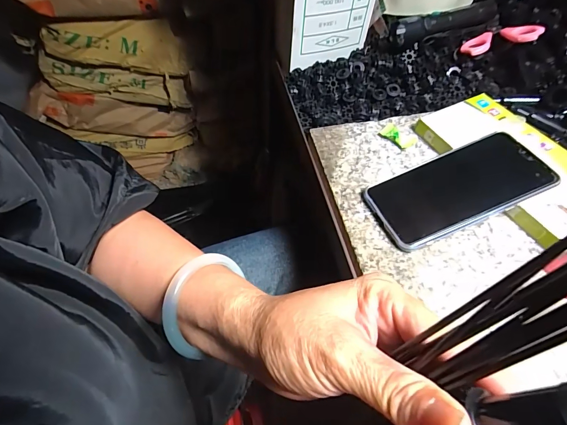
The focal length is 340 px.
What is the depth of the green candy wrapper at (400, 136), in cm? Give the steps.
Endpoints: (382, 128), (413, 146)
True size ≈ 4.1 cm
Apparent size = √((413 − 382)² + (146 − 128)²) = 36 px
Distance = focal length × true size / apparent size = 340 × 4.1 / 36 = 38.7 cm
